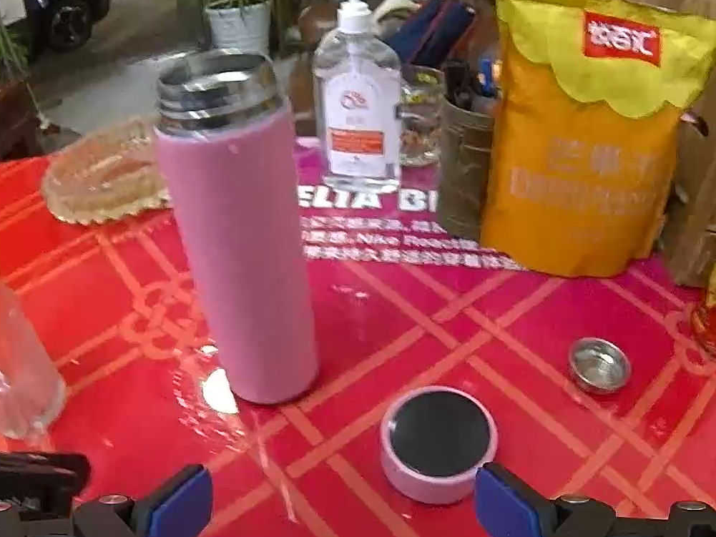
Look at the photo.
Someone facing the camera is told to glance toward the yellow snack bag seen at (600, 76). With 12 o'clock straight ahead, should they glance nearer 9 o'clock or 3 o'clock?
Answer:
9 o'clock
If this photo were printed on thin paper and viewed from the printed side, on which side would the yellow snack bag seen at (600, 76) be: left or right?
Answer:
Right
